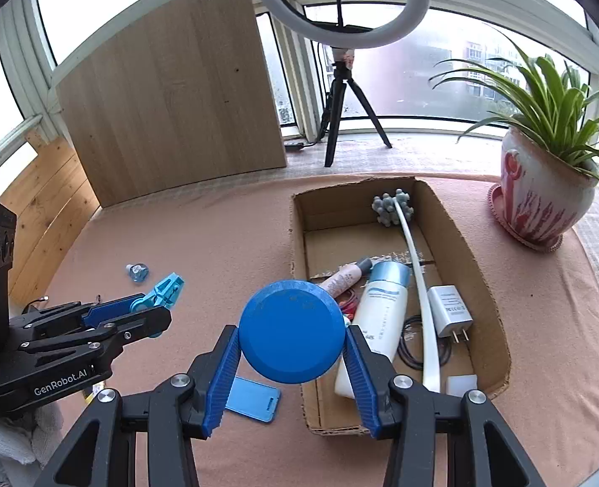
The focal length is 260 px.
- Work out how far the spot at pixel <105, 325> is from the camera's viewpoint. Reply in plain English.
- The camera is 111 mm from the spot at pixel <105, 325>.
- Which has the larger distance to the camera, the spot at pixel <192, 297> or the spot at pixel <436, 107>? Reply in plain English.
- That's the spot at pixel <436, 107>.
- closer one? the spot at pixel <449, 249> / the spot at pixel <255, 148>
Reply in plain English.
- The spot at pixel <449, 249> is nearer the lens.
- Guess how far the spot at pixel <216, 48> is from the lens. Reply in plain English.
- Roughly 342 mm.
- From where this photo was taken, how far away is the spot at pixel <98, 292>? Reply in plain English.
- Somewhere near 353 mm.
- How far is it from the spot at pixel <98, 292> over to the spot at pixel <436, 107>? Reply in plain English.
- approx 803 mm
